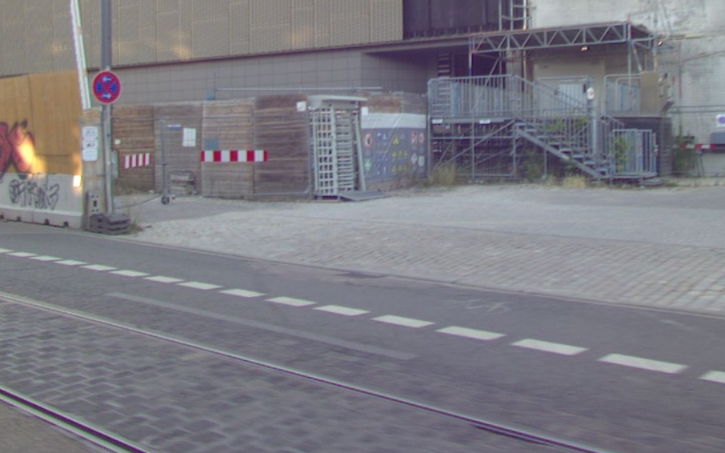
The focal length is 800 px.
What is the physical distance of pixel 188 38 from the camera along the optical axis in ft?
124

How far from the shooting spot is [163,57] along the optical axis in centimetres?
3897

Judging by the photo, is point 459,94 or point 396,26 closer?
point 459,94

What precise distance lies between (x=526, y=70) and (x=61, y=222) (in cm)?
1918

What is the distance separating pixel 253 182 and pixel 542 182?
294 inches

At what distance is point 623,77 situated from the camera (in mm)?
27689

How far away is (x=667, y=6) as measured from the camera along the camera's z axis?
2661 cm

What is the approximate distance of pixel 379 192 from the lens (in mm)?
20484

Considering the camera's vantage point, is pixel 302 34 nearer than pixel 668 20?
No

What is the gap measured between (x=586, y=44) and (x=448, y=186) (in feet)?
30.9

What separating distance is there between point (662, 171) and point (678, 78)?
22.7ft

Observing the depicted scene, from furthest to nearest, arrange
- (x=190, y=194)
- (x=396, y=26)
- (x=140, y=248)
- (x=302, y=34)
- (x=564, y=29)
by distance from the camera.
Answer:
(x=302, y=34) → (x=396, y=26) → (x=564, y=29) → (x=190, y=194) → (x=140, y=248)

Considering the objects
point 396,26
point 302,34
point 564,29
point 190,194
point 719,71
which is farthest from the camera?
point 302,34

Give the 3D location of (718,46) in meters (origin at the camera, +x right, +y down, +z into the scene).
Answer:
(11.83, -5.77, 25.94)

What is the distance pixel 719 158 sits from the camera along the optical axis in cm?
2633

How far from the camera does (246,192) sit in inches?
796

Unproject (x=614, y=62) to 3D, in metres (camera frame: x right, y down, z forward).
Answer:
(8.92, -5.65, 27.79)

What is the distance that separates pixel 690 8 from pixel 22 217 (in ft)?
71.0

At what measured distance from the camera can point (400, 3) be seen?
31677 millimetres

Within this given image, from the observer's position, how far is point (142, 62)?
1566 inches

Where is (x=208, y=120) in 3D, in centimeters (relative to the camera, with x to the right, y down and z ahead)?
(-407, -272, 2100)

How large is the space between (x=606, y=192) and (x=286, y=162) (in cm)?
779

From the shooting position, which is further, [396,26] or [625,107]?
[396,26]
